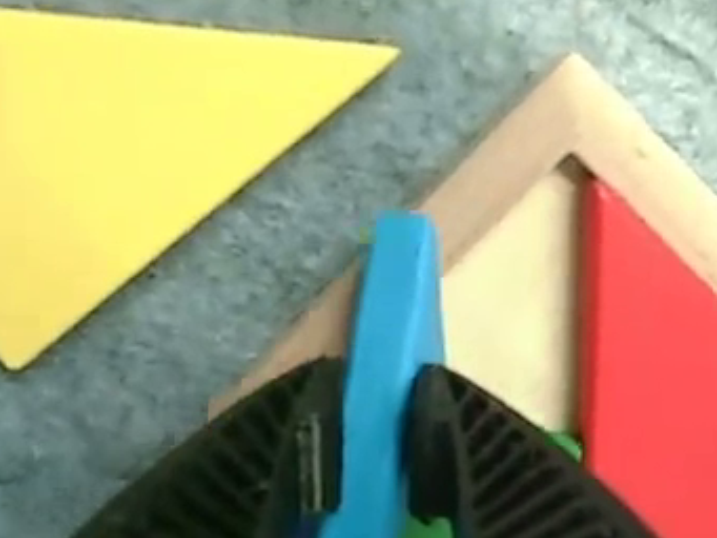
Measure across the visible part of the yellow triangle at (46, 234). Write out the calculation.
Physical span ≈ 4.6 cm
Opposite edges: (35, 358), (68, 15)
Span in pixels = sqrt((68 - 35)^2 + (358 - 15)^2) = 345 px
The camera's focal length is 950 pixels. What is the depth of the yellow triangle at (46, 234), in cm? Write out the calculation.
Depth = focal length * physical span / span in pixels = 950 * 4.6 / 345 = 12.7 cm
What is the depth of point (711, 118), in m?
0.136
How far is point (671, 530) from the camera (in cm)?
13.7
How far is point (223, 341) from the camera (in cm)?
14.0
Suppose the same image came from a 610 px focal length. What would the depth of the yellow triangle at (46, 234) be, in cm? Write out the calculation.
Depth = focal length * physical span / span in pixels = 610 * 4.6 / 345 = 8.1 cm
